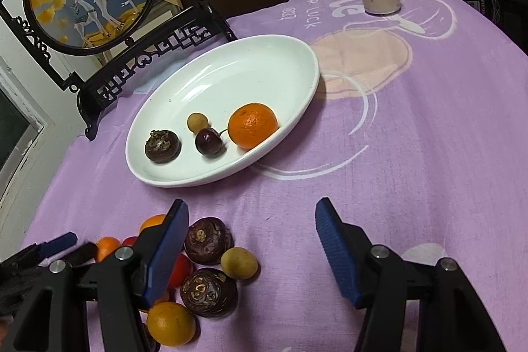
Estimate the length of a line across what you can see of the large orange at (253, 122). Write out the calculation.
Actual span: about 4.6 cm
Endpoints: (230, 138), (271, 110)
Span in the image = sqrt((271 - 230)^2 + (138 - 110)^2) = 50 px
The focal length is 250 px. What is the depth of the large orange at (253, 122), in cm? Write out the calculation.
Distance = focal length * actual span / span in the image = 250 * 4.6 / 50 = 23.0 cm
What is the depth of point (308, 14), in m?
0.426
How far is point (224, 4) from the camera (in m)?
1.061
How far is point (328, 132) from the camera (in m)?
0.226
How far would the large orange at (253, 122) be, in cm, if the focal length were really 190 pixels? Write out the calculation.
Distance = focal length * actual span / span in the image = 190 * 4.6 / 50 = 17.5 cm
